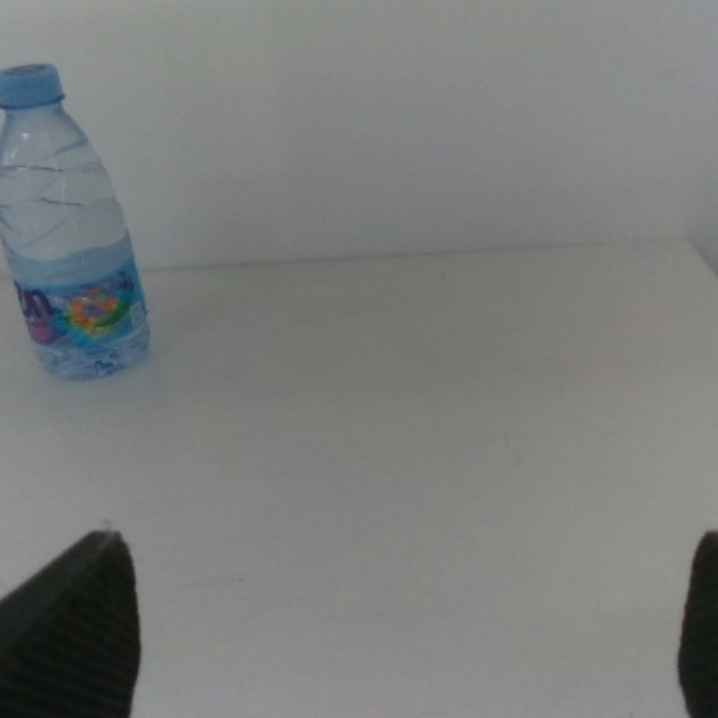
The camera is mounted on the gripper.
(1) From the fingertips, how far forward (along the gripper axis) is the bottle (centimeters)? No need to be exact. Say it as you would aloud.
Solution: Thirty-seven centimetres
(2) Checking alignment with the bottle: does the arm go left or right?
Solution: Left
